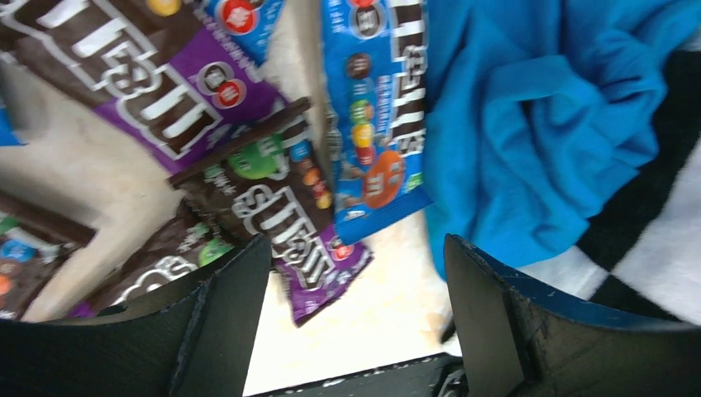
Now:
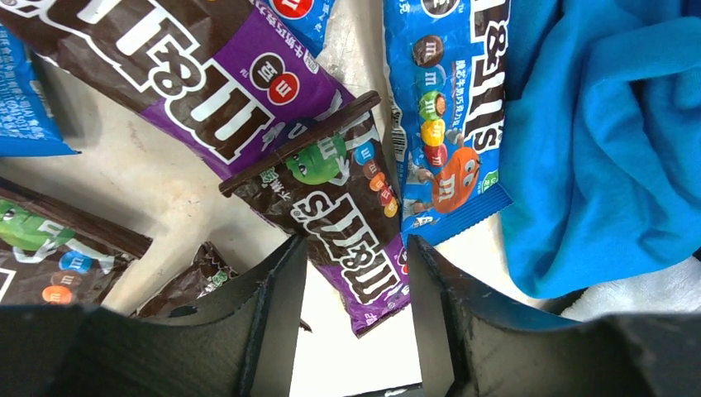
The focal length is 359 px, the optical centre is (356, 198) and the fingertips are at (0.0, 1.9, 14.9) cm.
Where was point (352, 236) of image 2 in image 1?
[290, 227]
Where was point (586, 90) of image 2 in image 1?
[485, 107]
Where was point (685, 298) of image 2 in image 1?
[571, 282]
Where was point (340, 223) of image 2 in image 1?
[279, 215]
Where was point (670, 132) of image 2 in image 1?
[548, 144]
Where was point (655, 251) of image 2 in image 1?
[545, 242]
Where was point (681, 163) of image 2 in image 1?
[557, 168]
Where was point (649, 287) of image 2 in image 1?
[546, 274]
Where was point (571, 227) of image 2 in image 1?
[480, 222]
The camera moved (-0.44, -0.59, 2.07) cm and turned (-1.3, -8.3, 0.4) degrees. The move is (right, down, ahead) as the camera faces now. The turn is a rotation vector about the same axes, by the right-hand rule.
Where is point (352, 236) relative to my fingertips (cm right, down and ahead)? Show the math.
In image 1: (290, 227)
Lens distortion: small
With the camera's turn undone = (290, 227) rotated by (1.3, 8.3, -0.4) degrees = (343, 219)
Disparity in y = 219 − 236 = -17 px
Pixels from centre = 219 − 198 = 21 px
Depth = (focal length × move down − pixels from centre × move ahead) / disparity = (359 × (-0.59) − 21 × 2.07) / (-17) = (-211.81 − 43.47) / (-17) = -255.28 / (-17) = 15.0 cm
Right of the camera = (x − centre x) × depth / focal length = (352 − 356) × 15.0 / 359 = -0.2 cm
Down from the camera = (y − centre y) × depth / focal length = (236 − 198) × 15.0 / 359 = 1.6 cm
Offset = (right, down, depth) − fingertips = (-0.2, 1.6, 15.0) − (0.0, 1.9, 14.9) = (-0.2, -0.3, 0.1) cm
Between the fingers? yes
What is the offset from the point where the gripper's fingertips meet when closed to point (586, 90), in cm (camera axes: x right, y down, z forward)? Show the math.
In image 1: (485, 107)
Lens distortion: small
With the camera's turn undone = (485, 107) rotated by (1.3, 8.3, -0.4) degrees = (548, 91)
Disparity in x = 548 − 586 = -38 px
Pixels from centre = 548 − 356 = 192 px
Depth = (focal length × move right − pixels from centre × move ahead) / disparity = (359 × (-0.44) − 192 × 2.07) / (-38) = (-157.96 − 397.44) / (-38) = -555.4 / (-38) = 14.6 cm
Right of the camera ≈ 9.5 cm
Down from the camera ≈ -4.5 cm
Offset = (right, down, depth) − fingertips = (9.5, -4.5, 14.6) − (0.0, 1.9, 14.9) = (9.5, -6.4, -0.3) cm
Between the fingers? no
